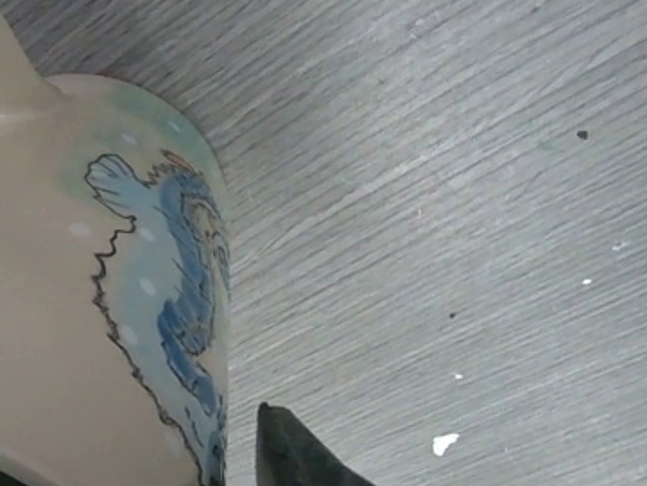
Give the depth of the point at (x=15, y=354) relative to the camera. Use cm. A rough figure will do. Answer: 8 cm
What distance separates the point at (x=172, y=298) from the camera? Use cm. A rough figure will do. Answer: 12 cm
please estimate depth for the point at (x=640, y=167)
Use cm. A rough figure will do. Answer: 21 cm
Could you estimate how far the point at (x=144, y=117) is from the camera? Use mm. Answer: 173 mm
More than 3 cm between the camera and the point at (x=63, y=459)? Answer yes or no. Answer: Yes
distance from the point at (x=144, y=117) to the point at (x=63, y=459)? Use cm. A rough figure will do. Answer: 11 cm
